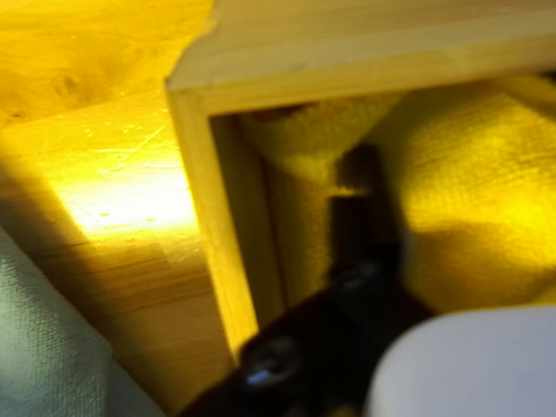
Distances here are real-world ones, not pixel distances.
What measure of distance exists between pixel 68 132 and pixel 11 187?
0.139 ft

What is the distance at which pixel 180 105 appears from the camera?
98 mm

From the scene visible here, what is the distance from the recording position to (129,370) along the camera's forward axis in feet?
1.151

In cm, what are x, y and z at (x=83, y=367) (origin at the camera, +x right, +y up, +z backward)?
(-9.5, -7.7, -30.2)

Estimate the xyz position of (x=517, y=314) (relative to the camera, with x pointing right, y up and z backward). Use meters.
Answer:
(0.030, -0.013, -0.077)

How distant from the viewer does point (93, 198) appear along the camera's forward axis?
29.1cm

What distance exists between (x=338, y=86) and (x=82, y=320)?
252 millimetres

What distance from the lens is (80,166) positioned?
0.281m

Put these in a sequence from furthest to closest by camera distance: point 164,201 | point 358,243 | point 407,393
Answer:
point 164,201 > point 358,243 > point 407,393

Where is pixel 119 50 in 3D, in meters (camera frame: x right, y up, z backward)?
(-0.066, 0.066, -0.253)

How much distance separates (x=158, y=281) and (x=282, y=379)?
0.759 feet

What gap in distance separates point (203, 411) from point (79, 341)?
229mm

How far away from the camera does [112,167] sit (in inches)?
11.09

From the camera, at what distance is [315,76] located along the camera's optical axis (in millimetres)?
95

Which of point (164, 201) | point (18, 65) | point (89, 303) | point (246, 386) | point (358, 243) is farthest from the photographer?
point (89, 303)

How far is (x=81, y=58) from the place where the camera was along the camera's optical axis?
25.5 cm

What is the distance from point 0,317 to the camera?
27.7 centimetres

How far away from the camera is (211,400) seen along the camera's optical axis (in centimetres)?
9.2

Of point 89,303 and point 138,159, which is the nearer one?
point 138,159

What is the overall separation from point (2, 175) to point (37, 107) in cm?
4.1

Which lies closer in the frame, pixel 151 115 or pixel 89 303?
pixel 151 115

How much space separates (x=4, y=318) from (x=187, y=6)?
0.160 m
